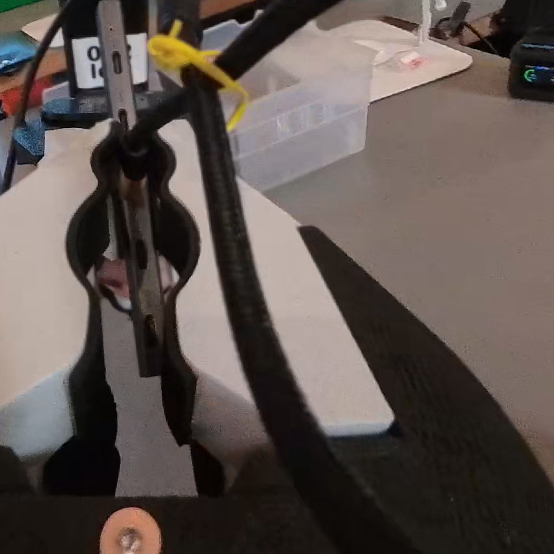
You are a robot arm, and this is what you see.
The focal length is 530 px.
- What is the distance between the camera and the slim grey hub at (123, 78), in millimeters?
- The camera is 152 millimeters from the slim grey hub at (123, 78).
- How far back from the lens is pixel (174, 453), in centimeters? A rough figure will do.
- Maybe 34 centimeters.
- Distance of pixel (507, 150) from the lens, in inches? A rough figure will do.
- Its depth is about 21 inches.
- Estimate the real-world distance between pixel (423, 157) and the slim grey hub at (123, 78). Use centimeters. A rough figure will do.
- 42 centimeters or so.
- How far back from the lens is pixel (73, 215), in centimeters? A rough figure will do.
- 9 centimeters or so.
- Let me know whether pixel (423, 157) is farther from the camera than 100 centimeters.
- no
